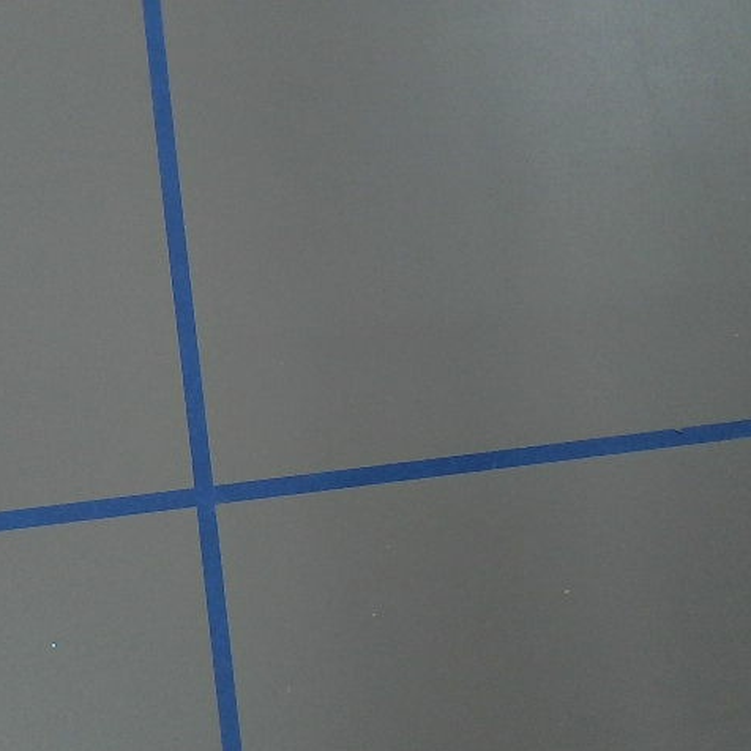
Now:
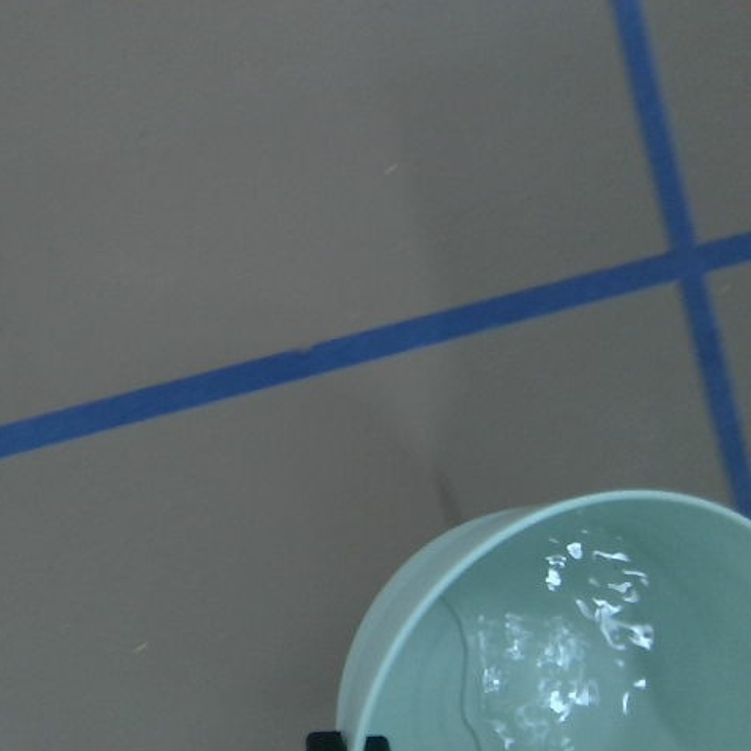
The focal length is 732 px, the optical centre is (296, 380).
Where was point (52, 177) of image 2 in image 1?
[554, 317]
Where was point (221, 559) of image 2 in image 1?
[617, 545]
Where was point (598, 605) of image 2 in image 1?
out of view
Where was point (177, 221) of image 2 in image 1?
[616, 349]
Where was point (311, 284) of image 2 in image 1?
[685, 394]
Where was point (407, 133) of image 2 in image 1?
[745, 317]
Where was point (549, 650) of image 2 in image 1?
out of view
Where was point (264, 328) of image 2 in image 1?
[656, 415]
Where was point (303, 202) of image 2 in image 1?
[685, 348]
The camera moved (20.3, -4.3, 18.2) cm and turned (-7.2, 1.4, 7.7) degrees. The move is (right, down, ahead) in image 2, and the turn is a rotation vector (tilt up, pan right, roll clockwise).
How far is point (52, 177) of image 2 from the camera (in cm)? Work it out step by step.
In image 1: (554, 317)
Lens distortion: small
With the camera's turn undone = (554, 317) rotated by (7.2, -1.4, -7.7) degrees = (522, 190)
Parallax in x = 522 - 52 = 470 px
Pixels from centre = 522 - 296 = 226 px
Depth = (focal length × move right - pixels from centre × move ahead) / parallax = (732 × 20.3 - 226 × 18.2) / 470 = (14859.6 - 4113.2) / 470 = 10746.4 / 470 = 22.9 cm
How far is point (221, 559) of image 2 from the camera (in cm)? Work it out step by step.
In image 1: (617, 545)
Lens distortion: small
With the camera's turn undone = (617, 545) rotated by (7.2, -1.4, -7.7) degrees = (603, 408)
Parallax in x = 603 - 221 = 382 px
Pixels from centre = 603 - 296 = 307 px
Depth = (focal length × move right - pixels from centre × move ahead) / parallax = (732 × 20.3 - 307 × 18.2) / 382 = (14859.6 - 5587.4) / 382 = 9272.2 / 382 = 24.3 cm
